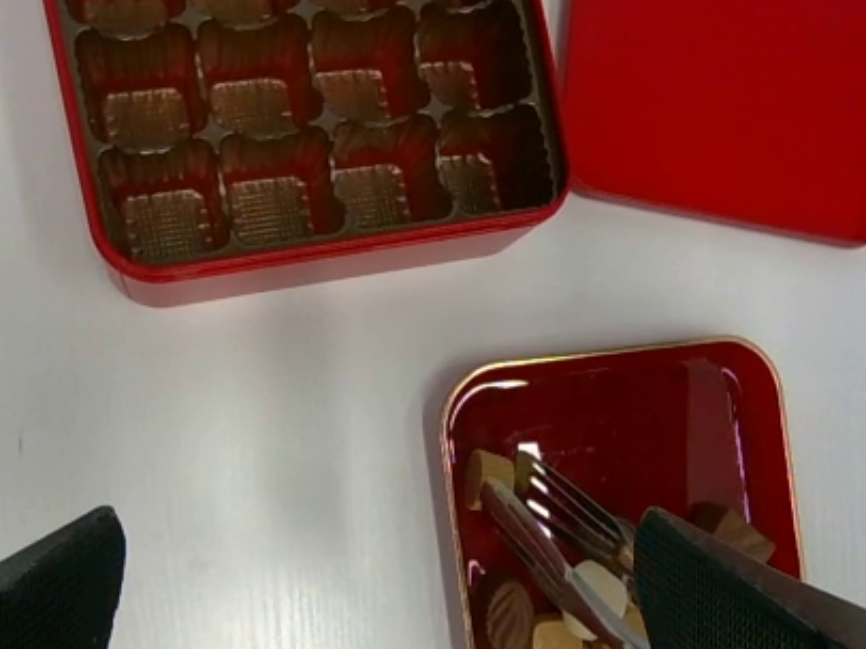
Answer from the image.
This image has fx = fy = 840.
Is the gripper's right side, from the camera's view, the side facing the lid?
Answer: yes
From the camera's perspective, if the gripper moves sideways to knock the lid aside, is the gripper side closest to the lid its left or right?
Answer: right
